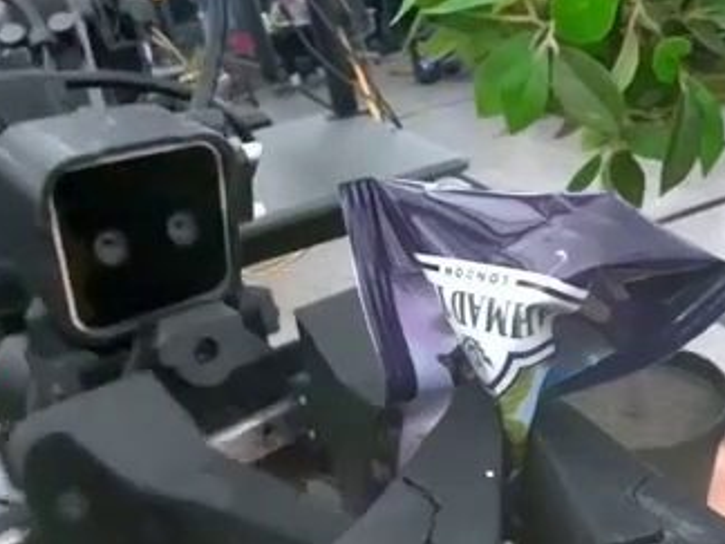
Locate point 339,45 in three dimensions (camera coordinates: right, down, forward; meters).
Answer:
(-0.037, -0.390, 1.272)

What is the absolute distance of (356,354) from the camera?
0.555 ft

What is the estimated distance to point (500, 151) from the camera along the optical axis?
4248 mm

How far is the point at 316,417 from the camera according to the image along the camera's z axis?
185 millimetres

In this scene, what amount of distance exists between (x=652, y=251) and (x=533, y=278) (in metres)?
0.017

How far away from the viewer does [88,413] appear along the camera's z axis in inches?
5.70

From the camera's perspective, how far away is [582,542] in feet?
0.211

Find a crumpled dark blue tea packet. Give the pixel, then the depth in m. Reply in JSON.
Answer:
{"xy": [533, 287], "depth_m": 0.097}

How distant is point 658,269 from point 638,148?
25.9 centimetres

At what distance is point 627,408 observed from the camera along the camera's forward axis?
0.468m

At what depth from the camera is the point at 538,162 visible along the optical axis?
152.73 inches

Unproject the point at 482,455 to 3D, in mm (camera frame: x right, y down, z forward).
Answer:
(13, 20, 79)

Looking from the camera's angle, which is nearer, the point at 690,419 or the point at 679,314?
the point at 679,314

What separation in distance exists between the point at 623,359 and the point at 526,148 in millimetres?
4213

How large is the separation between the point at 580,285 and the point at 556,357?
0.010 metres

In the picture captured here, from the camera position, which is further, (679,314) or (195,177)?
(195,177)

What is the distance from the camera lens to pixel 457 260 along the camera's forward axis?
0.345ft

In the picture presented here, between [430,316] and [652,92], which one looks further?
[652,92]
